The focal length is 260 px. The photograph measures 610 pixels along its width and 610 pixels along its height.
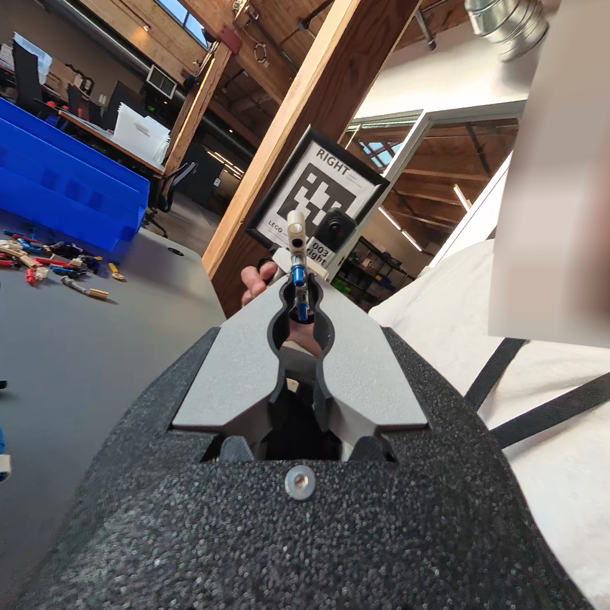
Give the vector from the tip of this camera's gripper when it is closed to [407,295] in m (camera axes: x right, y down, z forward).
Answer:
(0.167, -0.001, 0.264)

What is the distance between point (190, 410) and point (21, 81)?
3.417 m

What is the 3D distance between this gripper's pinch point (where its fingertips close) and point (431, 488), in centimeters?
11.7

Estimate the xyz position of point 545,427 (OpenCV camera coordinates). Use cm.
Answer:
(18.2, 9.3, 19.3)

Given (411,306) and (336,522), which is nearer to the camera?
(336,522)

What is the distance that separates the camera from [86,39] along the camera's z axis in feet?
15.794

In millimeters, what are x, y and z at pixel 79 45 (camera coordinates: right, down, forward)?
(-4230, -4868, 4802)

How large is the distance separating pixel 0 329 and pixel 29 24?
7.862 metres

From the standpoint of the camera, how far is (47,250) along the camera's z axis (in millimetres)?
292

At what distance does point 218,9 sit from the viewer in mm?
3869

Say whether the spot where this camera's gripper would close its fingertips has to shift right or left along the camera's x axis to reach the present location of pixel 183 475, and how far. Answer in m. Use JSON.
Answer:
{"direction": "left", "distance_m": 0.024}

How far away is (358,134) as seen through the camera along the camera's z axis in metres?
4.091

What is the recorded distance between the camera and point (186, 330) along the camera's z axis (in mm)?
317

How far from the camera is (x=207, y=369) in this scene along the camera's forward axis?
79mm

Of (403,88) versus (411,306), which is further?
(403,88)

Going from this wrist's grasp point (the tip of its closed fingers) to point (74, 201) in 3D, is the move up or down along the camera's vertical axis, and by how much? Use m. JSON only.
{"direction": "up", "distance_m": 0.123}

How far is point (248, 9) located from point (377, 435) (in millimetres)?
5292

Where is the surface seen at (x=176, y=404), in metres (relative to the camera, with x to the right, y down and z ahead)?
(-0.034, 0.027, 0.068)

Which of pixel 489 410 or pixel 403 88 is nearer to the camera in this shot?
pixel 489 410

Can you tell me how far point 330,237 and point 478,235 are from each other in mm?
1634

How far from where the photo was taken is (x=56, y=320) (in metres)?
0.218

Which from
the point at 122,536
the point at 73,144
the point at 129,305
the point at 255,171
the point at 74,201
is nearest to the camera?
the point at 122,536

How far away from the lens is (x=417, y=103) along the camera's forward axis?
2326mm

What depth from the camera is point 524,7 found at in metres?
1.509

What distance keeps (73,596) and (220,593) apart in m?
0.021

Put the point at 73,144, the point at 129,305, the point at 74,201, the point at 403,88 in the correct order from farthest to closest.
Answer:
the point at 403,88 > the point at 73,144 > the point at 74,201 > the point at 129,305

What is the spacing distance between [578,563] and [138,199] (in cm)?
55.5
